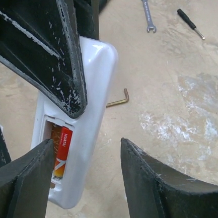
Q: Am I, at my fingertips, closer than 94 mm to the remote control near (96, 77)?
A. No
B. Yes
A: B. Yes
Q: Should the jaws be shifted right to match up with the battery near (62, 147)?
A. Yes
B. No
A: B. No
